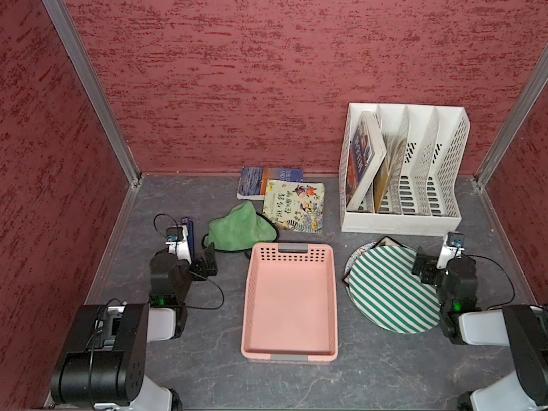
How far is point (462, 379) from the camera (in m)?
0.834
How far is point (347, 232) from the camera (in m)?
1.085
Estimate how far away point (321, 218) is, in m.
1.108
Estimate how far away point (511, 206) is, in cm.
111.7
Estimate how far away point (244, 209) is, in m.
1.059
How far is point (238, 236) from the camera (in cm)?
103.0
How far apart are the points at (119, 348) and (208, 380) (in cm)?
41.0
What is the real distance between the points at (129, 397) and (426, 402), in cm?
63.8
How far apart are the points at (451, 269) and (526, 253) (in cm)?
48.0
